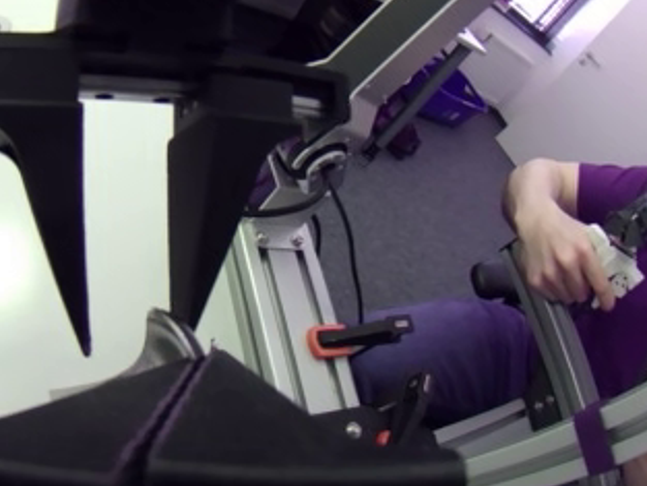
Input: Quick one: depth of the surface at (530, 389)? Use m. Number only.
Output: 0.562
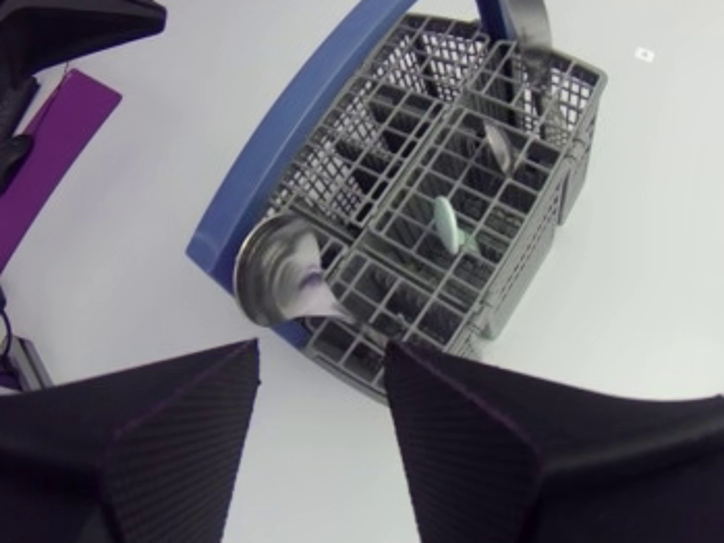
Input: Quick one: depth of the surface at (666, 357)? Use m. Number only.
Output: 0.274
